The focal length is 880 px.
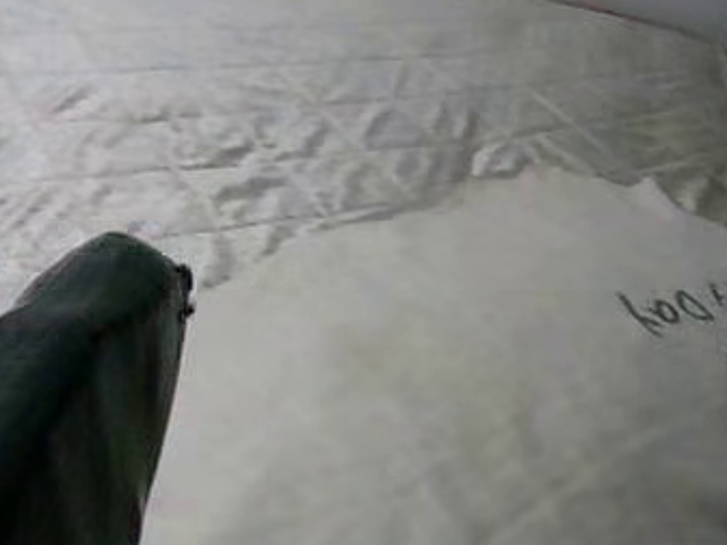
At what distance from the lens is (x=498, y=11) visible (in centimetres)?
116.7

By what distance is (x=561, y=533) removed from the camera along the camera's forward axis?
1.100ft

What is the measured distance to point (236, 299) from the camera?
0.423 m

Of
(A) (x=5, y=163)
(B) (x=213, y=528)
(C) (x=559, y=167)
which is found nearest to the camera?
(B) (x=213, y=528)

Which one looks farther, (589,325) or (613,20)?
(613,20)

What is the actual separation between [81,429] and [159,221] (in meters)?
0.634

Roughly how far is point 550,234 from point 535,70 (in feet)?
1.997

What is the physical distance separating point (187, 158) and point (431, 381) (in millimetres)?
458

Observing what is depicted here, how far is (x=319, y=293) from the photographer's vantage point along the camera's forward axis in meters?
0.419

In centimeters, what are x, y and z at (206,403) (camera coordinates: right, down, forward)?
(-6.2, 5.2, 35.6)

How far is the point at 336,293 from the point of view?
0.418 metres

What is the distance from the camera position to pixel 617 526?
1.136 ft

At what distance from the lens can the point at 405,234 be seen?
46.7 cm

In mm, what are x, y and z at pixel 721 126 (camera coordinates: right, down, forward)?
(410, -167, 993)

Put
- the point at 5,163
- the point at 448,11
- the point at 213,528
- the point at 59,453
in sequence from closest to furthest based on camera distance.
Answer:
the point at 59,453 → the point at 213,528 → the point at 5,163 → the point at 448,11

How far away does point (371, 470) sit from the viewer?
13.14 inches

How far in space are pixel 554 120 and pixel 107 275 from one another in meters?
0.903

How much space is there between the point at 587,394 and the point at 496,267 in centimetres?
8.7

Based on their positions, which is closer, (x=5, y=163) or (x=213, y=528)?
(x=213, y=528)

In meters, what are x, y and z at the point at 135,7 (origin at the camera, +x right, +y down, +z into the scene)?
(-0.254, -0.296, 0.993)

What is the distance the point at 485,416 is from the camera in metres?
0.362

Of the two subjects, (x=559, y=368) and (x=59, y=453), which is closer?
(x=59, y=453)

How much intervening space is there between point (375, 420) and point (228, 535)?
0.239 ft
